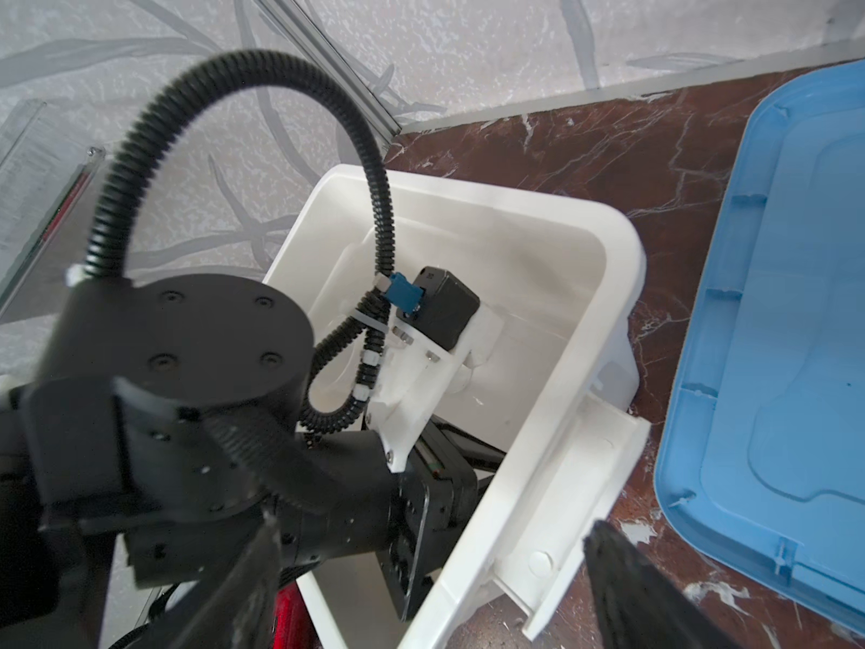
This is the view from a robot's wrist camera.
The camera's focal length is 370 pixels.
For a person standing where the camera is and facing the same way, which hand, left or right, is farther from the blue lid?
left

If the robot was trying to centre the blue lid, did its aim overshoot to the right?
no

